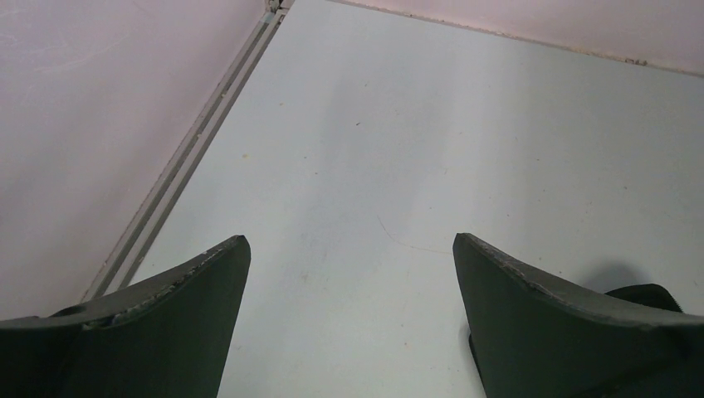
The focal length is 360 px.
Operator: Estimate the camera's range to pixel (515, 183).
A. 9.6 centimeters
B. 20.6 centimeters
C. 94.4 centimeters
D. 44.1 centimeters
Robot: D. 44.1 centimeters
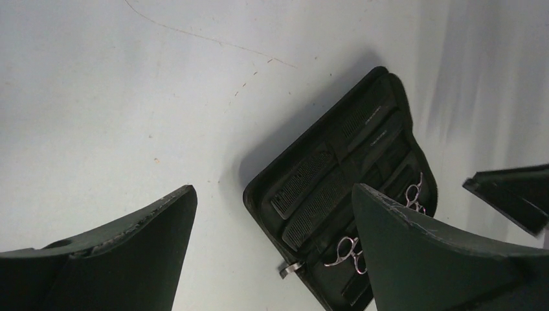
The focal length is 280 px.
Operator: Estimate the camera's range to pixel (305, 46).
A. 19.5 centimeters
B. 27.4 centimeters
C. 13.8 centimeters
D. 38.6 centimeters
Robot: B. 27.4 centimeters
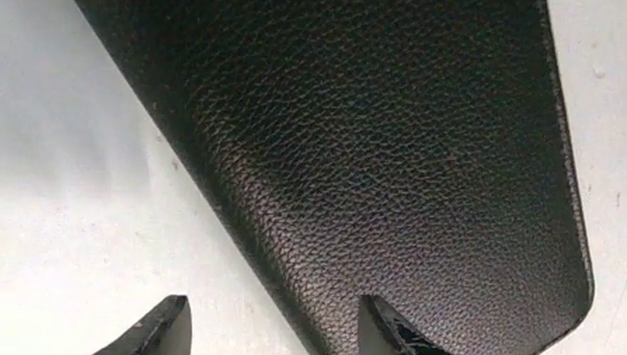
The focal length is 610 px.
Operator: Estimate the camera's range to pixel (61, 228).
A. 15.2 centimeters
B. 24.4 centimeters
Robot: A. 15.2 centimeters
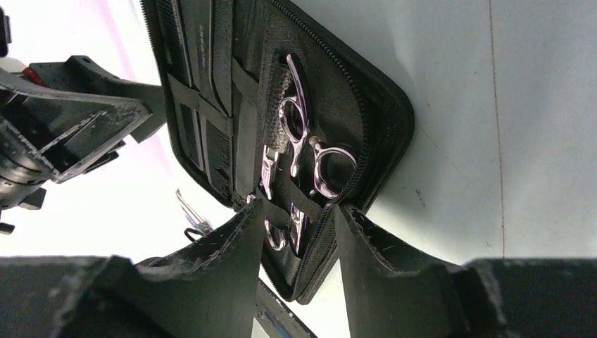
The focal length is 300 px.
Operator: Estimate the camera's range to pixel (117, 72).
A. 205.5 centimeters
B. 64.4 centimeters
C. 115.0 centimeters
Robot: B. 64.4 centimeters
